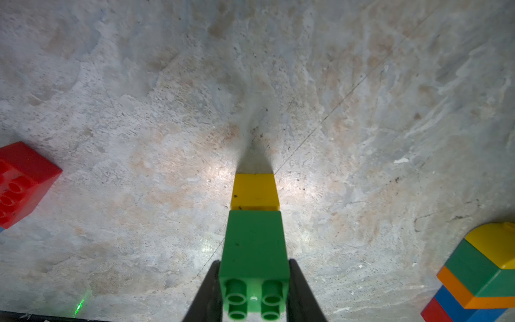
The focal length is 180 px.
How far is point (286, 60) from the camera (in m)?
0.12
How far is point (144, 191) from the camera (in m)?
0.16
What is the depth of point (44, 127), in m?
0.13
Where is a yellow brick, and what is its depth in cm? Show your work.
Pixel: (254, 190)
Edges: (232, 192), (277, 192)
Apparent size = 277 - 232 = 45 px
True size: about 3.1 cm
Distance = focal length * true size / apparent size = 180 * 3.1 / 45 = 12.4 cm
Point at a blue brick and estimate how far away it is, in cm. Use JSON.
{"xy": [449, 305], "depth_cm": 20.8}
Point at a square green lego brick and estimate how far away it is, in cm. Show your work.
Pixel: (254, 267)
Edges: (220, 264), (288, 266)
Apparent size = sqrt((288 - 220)^2 + (266 - 264)^2) = 68 px
True size: about 3.1 cm
Distance = focal length * true size / apparent size = 180 * 3.1 / 68 = 8.2 cm
